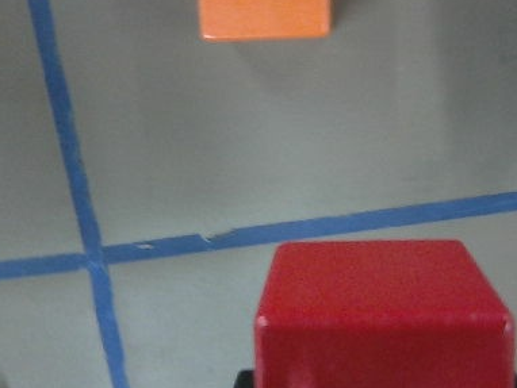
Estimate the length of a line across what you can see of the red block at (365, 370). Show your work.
Real size ~ 4.9 cm
Edges: (256, 370), (513, 370)
Apparent size = 513 - 256 = 257 px
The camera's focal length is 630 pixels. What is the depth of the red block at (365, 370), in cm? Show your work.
Distance = focal length * real size / apparent size = 630 * 4.9 / 257 = 12.0 cm
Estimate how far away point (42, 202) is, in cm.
31.0
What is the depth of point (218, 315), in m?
0.322
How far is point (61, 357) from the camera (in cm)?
33.0
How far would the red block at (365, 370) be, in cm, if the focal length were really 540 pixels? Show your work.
Distance = focal length * real size / apparent size = 540 * 4.9 / 257 = 10.3 cm
